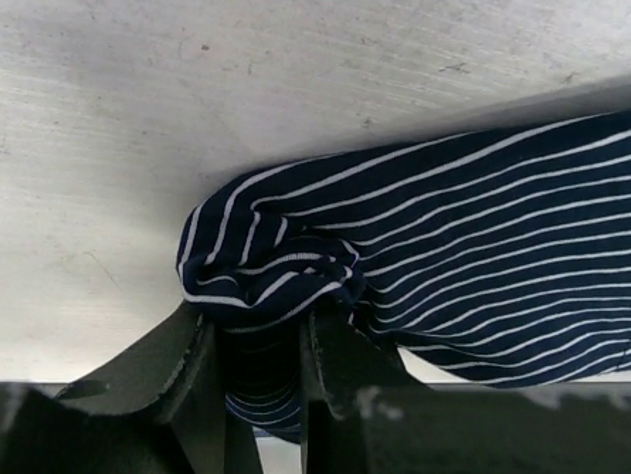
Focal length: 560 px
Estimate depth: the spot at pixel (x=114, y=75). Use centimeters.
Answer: 9.3 cm.
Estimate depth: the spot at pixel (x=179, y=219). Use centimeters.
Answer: 13.4 cm.
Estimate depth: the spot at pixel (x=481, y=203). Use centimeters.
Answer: 12.8 cm.
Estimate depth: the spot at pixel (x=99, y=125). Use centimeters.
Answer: 10.3 cm.
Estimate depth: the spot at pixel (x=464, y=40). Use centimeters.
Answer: 9.8 cm.
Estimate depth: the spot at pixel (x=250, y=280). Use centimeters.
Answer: 12.0 cm.
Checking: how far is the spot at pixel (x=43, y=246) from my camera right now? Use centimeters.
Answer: 13.6 cm.
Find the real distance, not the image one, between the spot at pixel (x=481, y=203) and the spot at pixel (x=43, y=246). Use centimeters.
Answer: 10.6 cm.
